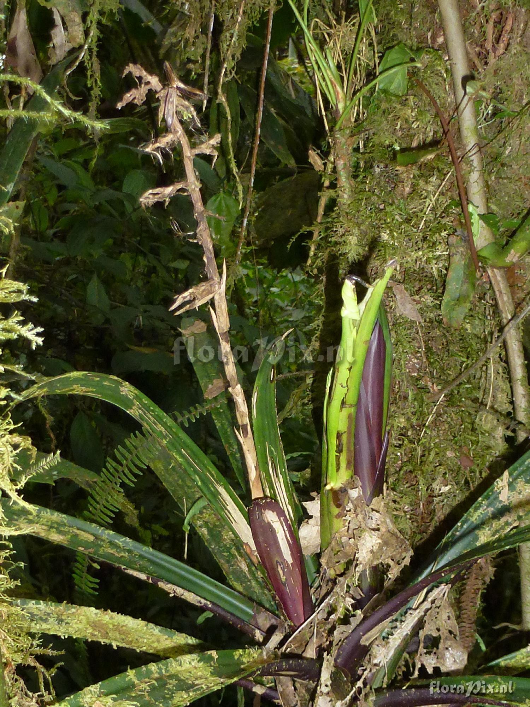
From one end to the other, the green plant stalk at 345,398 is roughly 271 mm.
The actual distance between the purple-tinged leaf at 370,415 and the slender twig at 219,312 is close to 181 mm.
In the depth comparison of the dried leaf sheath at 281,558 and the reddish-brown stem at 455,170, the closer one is the dried leaf sheath.
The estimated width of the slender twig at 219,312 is 15 mm.
